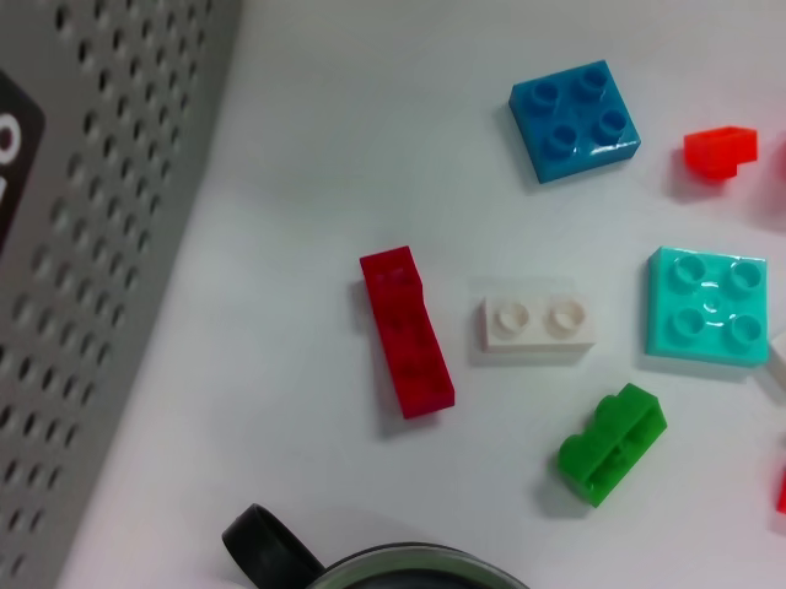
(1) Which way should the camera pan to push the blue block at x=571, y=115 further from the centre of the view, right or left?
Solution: left
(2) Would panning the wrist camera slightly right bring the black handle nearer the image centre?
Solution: no
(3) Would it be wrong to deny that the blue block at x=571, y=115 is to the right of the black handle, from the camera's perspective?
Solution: yes
